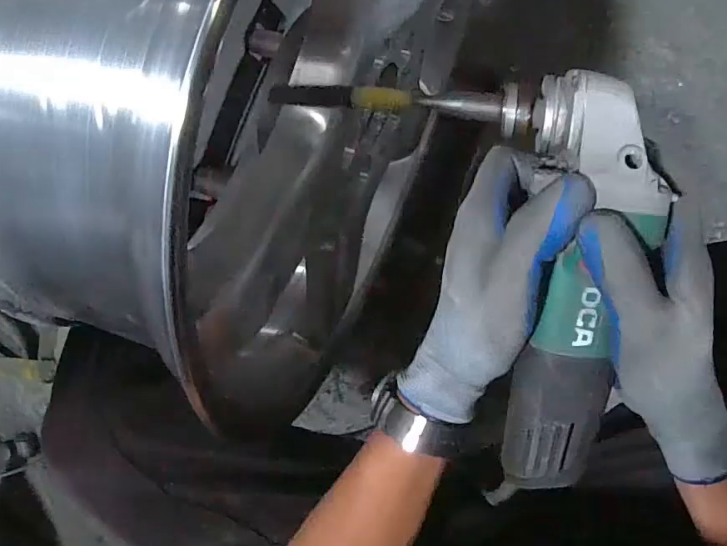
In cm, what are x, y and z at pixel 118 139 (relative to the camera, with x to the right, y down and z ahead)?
(-10.6, -5.5, 19.4)

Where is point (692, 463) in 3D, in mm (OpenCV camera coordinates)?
(188, 114, 239)

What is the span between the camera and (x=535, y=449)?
0.958 feet

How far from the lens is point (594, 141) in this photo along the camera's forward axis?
22.2 cm

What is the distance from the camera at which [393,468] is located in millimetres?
284

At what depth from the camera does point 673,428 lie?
9.59 inches

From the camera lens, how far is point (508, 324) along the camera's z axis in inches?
9.89

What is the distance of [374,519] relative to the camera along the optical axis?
28.0 cm

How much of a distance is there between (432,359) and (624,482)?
0.201 meters

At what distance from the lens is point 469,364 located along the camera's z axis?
0.273 m

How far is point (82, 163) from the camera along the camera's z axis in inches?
8.33

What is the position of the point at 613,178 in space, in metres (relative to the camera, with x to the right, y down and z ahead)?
(0.118, -0.047, 0.221)

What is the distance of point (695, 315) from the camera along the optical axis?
22.8 cm
